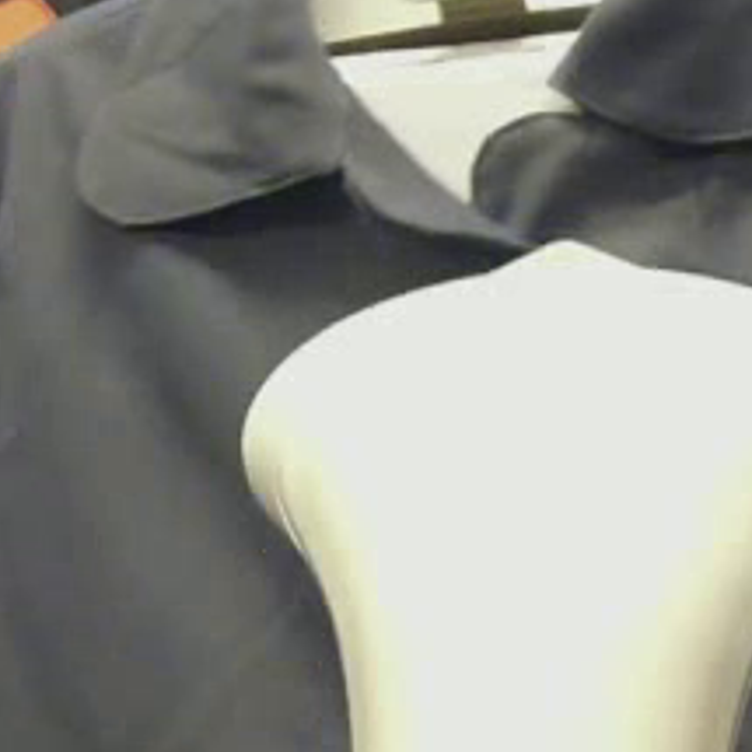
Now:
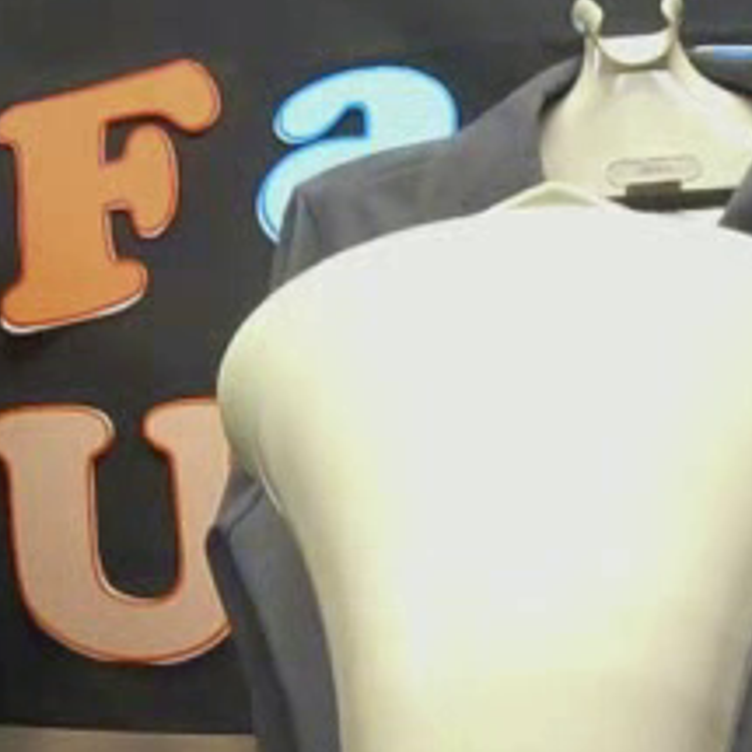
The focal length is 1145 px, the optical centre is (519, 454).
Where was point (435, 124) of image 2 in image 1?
hidden
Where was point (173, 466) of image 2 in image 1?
hidden
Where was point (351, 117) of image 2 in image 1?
hidden
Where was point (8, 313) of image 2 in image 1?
out of view
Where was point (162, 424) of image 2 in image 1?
out of view
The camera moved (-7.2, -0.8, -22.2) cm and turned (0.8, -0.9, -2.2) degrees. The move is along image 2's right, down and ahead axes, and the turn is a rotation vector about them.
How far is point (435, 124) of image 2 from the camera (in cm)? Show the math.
Same point in image 1: hidden, so can't triangulate
Depth ≈ 122.4 cm
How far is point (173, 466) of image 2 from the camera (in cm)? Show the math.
Same point in image 1: hidden, so can't triangulate
Depth ≈ 120.5 cm
